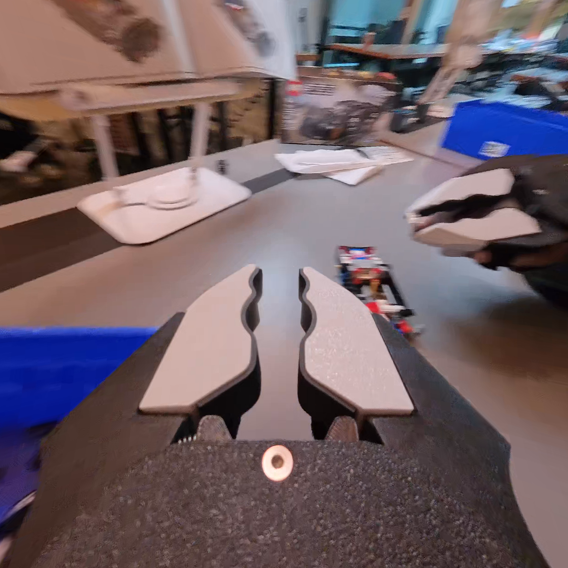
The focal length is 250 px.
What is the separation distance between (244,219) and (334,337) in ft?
1.156

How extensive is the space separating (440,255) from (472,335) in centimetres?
14.3

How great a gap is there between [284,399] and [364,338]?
0.160 meters

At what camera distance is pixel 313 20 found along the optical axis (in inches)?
197.88

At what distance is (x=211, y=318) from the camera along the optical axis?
0.090 m

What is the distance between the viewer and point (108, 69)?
0.245 meters

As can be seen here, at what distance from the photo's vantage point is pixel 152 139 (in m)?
2.284

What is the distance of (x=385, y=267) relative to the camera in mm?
315

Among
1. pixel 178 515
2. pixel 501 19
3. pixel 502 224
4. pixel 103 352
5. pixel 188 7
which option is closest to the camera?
pixel 178 515

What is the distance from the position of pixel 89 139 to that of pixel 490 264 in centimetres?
308.7

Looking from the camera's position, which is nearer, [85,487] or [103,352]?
[85,487]

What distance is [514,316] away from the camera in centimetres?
30.7

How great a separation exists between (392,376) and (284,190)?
465mm

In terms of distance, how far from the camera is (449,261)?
14.71 inches

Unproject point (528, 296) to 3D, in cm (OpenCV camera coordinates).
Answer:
(32.0, 1.7, 33.5)

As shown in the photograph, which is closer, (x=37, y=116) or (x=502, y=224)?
(x=502, y=224)

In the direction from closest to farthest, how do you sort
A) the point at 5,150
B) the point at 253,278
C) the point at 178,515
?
the point at 178,515 → the point at 253,278 → the point at 5,150

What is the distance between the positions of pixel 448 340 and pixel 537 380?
0.271ft

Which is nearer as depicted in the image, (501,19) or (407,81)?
(407,81)

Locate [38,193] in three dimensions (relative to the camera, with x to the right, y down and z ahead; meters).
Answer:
(-1.620, -0.596, 1.676)

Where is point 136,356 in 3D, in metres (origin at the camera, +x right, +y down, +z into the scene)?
(-0.044, 0.022, 0.074)

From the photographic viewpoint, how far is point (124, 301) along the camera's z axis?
0.275 meters

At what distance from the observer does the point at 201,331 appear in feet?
0.275
